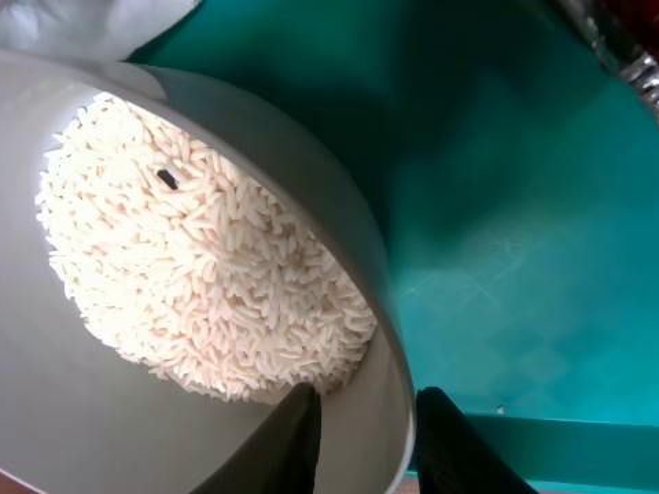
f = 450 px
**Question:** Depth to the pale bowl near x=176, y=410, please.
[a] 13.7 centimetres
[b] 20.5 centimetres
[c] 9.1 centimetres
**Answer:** a

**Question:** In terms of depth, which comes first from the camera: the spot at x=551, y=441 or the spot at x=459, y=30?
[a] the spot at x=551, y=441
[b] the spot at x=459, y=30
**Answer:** b

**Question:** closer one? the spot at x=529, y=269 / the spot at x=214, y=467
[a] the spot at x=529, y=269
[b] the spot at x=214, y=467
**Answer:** a

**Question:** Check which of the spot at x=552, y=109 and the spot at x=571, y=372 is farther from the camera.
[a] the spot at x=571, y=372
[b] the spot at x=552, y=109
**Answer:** a

